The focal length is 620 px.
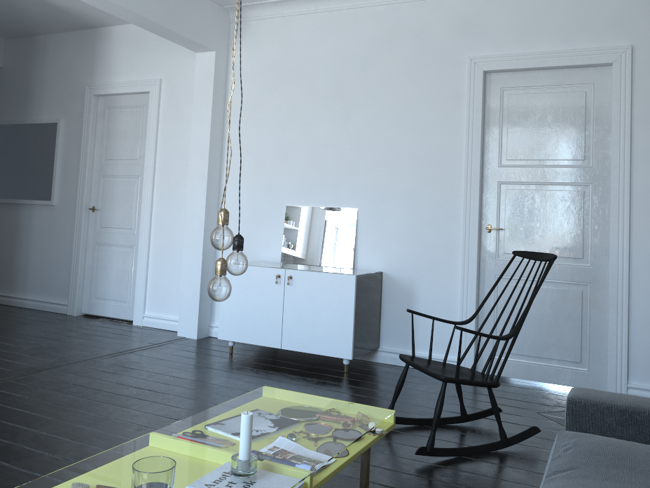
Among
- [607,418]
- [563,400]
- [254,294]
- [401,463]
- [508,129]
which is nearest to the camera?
[607,418]

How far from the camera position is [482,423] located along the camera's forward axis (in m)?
3.69

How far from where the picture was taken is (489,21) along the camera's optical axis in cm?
468

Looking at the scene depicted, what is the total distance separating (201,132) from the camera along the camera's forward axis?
224 inches

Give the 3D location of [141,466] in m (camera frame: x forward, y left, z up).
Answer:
(1.52, 0.43, -0.52)

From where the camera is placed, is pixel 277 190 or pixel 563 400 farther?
pixel 277 190

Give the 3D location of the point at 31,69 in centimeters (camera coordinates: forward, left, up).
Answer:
(703, 340, 201)

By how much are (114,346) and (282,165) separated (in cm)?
208

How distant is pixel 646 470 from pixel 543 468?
1091 mm

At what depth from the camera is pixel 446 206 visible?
486cm

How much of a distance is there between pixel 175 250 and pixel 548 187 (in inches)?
138

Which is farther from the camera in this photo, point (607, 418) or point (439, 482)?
point (439, 482)

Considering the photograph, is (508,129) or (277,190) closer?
(508,129)

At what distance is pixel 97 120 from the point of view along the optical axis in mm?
6629

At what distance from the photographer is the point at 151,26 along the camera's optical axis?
16.5 feet

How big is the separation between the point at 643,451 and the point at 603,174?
2684mm

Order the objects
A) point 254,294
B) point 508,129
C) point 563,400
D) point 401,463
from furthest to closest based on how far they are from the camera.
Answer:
1. point 254,294
2. point 508,129
3. point 563,400
4. point 401,463

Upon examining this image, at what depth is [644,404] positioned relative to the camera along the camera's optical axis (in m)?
2.40

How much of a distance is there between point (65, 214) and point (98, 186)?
0.51m

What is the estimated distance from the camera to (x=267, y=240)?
561 cm

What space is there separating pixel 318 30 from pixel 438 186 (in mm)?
1802

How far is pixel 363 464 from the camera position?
8.07ft

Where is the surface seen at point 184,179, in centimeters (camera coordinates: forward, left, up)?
(603, 137, 64)
